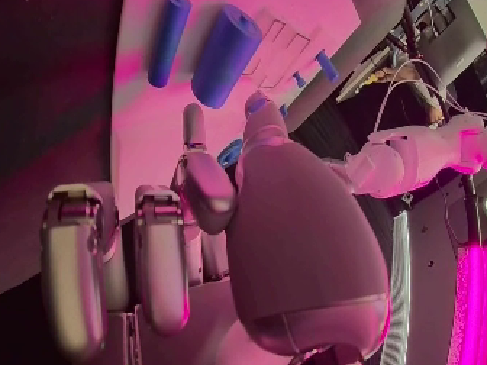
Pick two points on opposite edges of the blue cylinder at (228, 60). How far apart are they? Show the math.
Actual span ≈ 3.0 cm
Edges: (204, 48), (244, 68)
Span in the image = √((244 − 204)² + (68 − 48)²) = 45 px
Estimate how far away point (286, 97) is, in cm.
35.5
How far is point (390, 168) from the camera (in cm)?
30.6
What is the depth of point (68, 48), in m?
0.073
